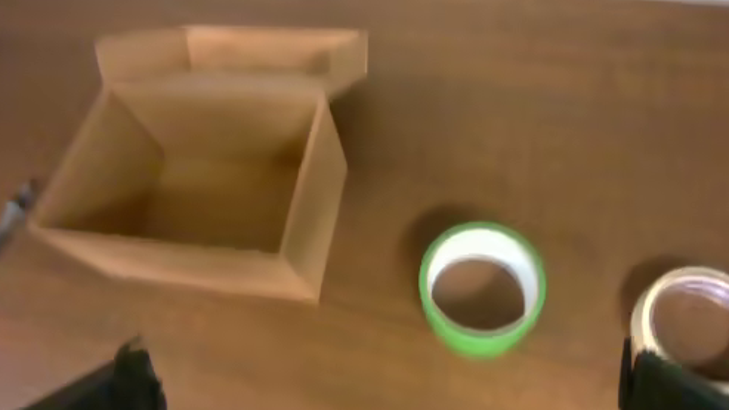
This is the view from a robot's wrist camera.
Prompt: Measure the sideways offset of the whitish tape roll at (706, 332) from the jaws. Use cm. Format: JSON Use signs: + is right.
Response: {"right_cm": 24.0}

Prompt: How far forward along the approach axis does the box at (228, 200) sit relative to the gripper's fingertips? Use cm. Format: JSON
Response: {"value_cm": 34.1}

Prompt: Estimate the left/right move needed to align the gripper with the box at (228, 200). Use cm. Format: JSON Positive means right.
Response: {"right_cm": -15.9}

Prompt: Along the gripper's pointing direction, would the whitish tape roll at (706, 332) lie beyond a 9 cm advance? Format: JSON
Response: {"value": true}

